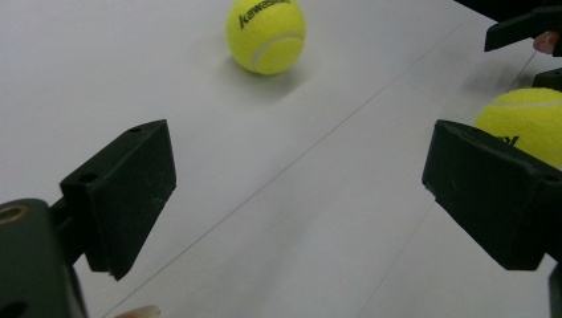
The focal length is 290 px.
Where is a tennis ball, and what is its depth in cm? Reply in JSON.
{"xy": [265, 29], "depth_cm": 20.8}
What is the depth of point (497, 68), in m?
0.339
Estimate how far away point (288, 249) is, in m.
0.172
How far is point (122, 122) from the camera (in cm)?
20.3
